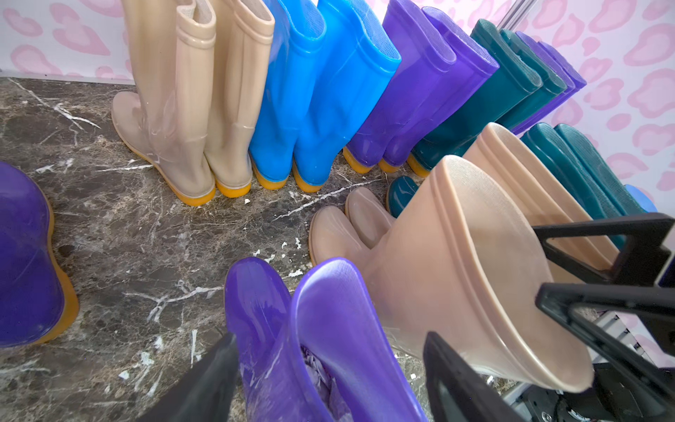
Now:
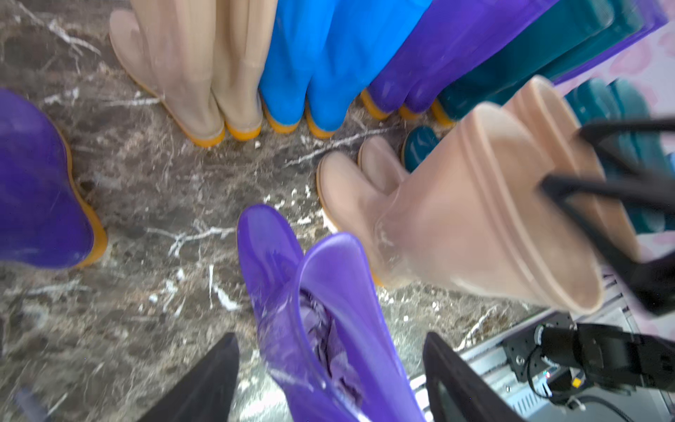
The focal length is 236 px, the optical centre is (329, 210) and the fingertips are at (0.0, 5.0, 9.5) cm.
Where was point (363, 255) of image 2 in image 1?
[361, 281]
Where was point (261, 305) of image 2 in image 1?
[249, 372]
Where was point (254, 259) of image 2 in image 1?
[242, 317]
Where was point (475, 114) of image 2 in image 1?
[443, 163]
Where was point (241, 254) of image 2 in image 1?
[228, 313]
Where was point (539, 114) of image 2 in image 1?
[504, 153]
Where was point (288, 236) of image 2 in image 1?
[279, 289]
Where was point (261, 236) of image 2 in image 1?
[249, 289]
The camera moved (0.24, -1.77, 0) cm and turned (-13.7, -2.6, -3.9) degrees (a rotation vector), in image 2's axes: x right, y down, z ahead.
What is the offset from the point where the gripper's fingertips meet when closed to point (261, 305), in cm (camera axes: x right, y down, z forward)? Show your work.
In image 1: (249, 372)
Lens distortion: small, but non-square pixels can throw off triangulation
Depth by eye ~ 30.6 cm
Right of the camera ~ -8.9 cm
Down from the camera ~ 11.5 cm
From the fingertips = (right, down, depth) - fingertips = (-8.9, 11.5, 30.6) - (0.0, 5.0, 9.5) = (-8.9, 6.5, 21.1) cm
If I closed now, would that point be between the fingertips? no
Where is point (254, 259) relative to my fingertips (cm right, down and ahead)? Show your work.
In image 1: (242, 317)
Lens distortion: small, but non-square pixels can throw off triangulation
Depth by eye ~ 32.0 cm
Right of the camera ~ -10.2 cm
Down from the camera ~ 6.2 cm
From the fingertips = (right, down, depth) - fingertips = (-10.2, 6.2, 32.0) - (0.0, 5.0, 9.5) = (-10.2, 1.2, 22.5) cm
If I closed now, would that point be between the fingertips? no
